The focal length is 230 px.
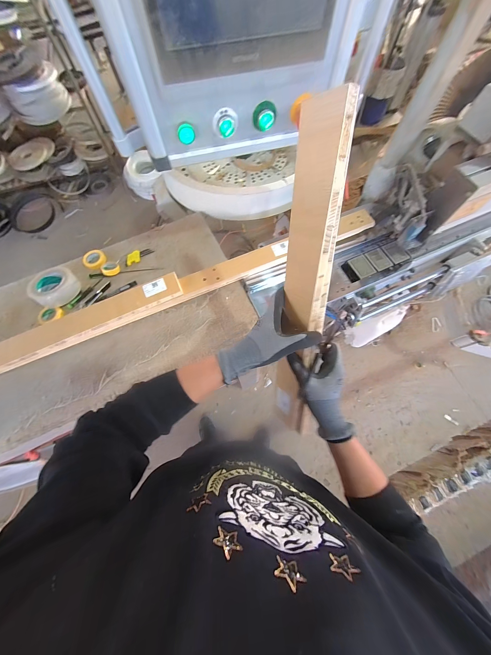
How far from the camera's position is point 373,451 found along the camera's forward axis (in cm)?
144.6

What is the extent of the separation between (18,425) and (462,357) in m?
2.307

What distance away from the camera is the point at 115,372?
0.624m

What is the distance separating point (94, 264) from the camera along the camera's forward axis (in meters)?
0.759

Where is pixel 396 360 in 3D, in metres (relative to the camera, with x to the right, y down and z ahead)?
(1.043, 0.230, 1.592)

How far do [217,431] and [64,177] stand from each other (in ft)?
8.170

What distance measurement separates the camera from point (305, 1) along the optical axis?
307 mm

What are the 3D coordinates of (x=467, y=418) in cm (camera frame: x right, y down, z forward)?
(142.3, 58.5, 147.7)

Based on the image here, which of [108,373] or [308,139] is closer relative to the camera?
[308,139]

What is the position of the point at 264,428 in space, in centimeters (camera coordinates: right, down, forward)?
(11.5, 62.4, 142.1)

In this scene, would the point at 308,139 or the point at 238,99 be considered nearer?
the point at 308,139

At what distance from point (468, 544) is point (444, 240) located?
5.436 feet

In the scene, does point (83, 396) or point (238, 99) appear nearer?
point (238, 99)

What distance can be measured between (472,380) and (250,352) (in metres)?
1.959

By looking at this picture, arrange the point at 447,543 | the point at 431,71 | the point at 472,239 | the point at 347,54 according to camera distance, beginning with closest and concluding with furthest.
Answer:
the point at 347,54, the point at 431,71, the point at 472,239, the point at 447,543

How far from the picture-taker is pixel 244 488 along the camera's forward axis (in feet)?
0.993

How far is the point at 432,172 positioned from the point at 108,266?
39.03 inches

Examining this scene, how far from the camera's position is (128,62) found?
318 mm

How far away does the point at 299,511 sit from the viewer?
0.286 m

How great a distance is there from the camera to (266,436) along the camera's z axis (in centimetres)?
140.6

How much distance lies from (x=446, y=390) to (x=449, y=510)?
2.316 ft

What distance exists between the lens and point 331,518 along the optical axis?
11.28 inches

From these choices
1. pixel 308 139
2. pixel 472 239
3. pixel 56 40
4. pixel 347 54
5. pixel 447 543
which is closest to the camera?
pixel 308 139
